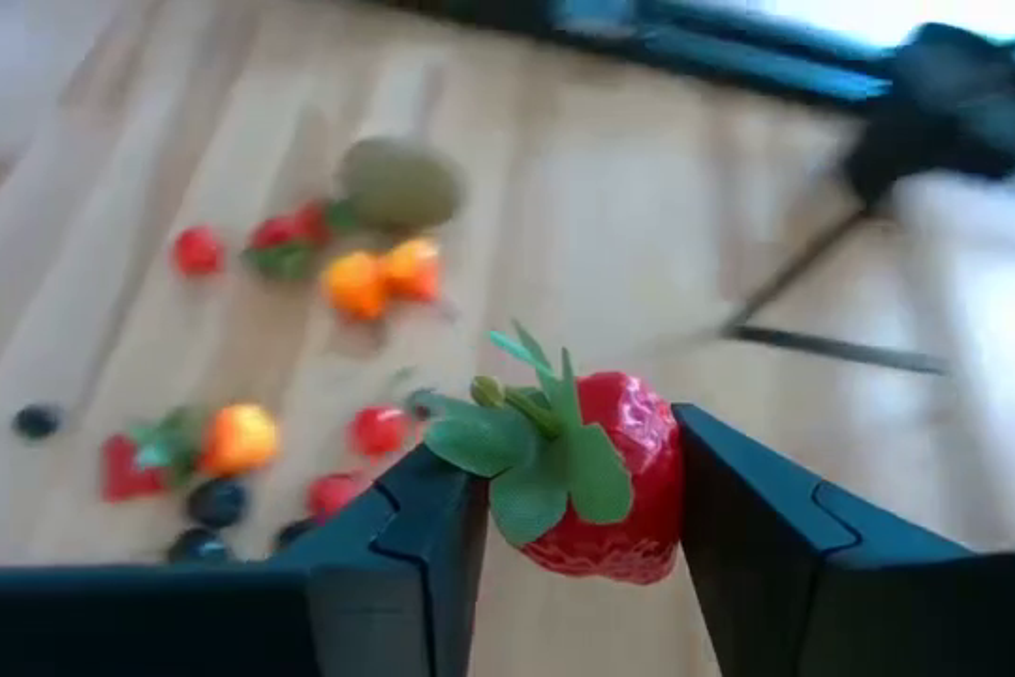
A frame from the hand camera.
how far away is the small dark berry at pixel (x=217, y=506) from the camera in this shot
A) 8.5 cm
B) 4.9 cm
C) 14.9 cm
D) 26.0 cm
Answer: D
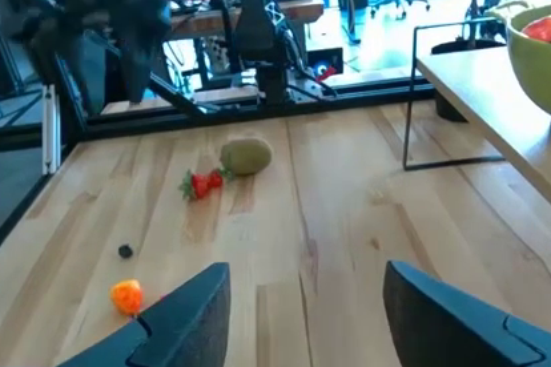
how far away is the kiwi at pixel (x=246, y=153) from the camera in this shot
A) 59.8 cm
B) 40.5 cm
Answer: A
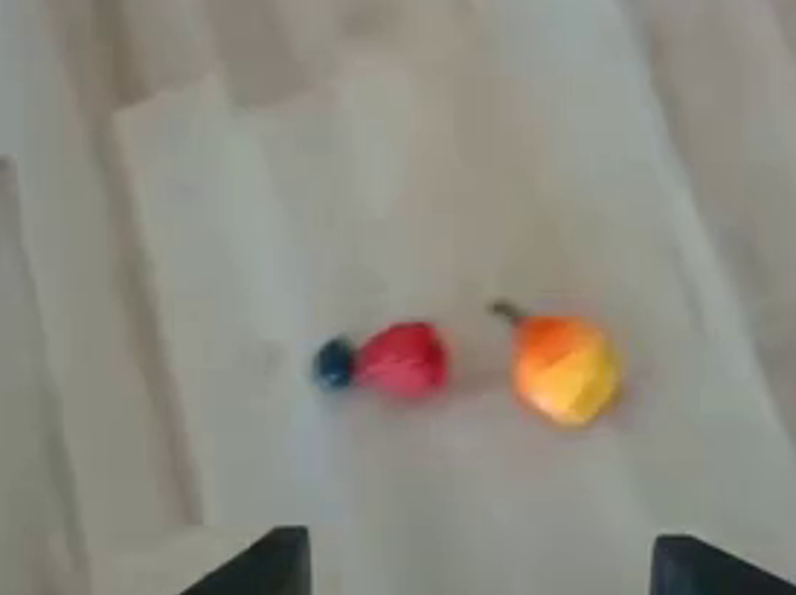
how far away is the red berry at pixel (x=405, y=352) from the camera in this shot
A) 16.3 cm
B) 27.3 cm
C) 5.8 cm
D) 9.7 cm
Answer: B
